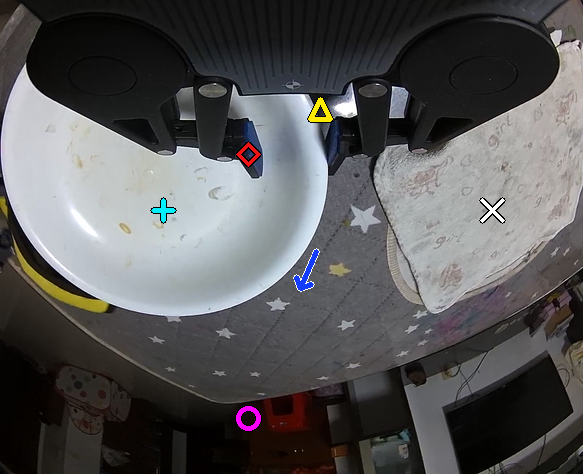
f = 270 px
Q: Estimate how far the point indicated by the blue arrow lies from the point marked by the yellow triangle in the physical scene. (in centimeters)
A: 17.3 cm
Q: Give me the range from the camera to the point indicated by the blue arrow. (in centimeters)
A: 26.9 cm
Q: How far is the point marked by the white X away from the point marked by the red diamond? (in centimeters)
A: 25.4 cm
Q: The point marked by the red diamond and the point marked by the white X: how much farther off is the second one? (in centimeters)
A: 11.6 cm
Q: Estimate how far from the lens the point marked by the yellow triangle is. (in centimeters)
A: 15.7 cm
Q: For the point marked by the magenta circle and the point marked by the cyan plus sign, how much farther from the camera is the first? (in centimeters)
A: 186.1 cm
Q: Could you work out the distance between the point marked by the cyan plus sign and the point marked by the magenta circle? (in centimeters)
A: 253.2 cm
